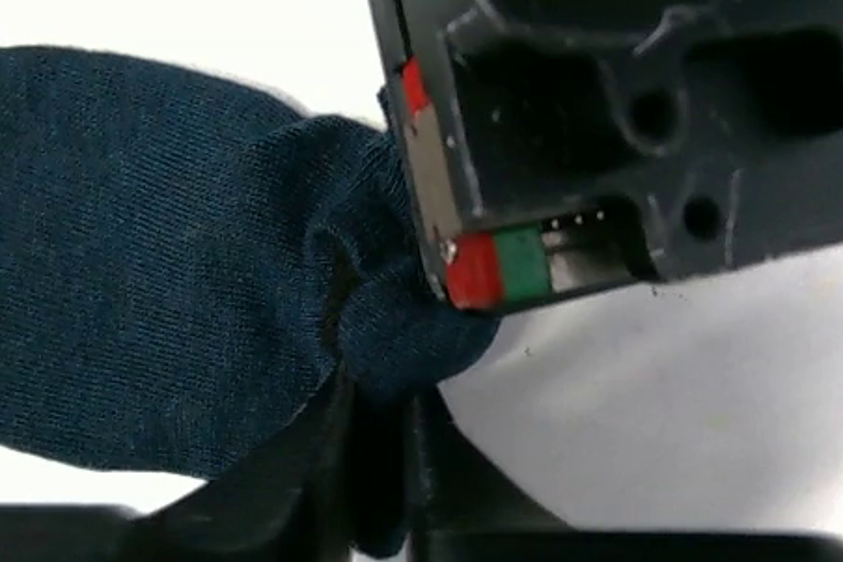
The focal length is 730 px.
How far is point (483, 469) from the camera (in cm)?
9.2
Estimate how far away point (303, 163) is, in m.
0.15
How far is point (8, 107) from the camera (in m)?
0.15
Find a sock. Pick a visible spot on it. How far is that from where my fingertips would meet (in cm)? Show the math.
Where the fingertips would meet: pixel (385, 385), depth ≈ 14.9 cm
Sock: pixel (101, 260), depth ≈ 15.1 cm
Forward = object depth - fingertip depth = 15.1 - 14.9 = 0.2 cm
Right of the fingertips ≈ -5.9 cm
Down from the fingertips ≈ -2.5 cm
Distance = sqrt(forward^2 + right^2 + down^2) = sqrt(0.2^2 + (-5.9)^2 + (-2.5)^2) = 6.4 cm
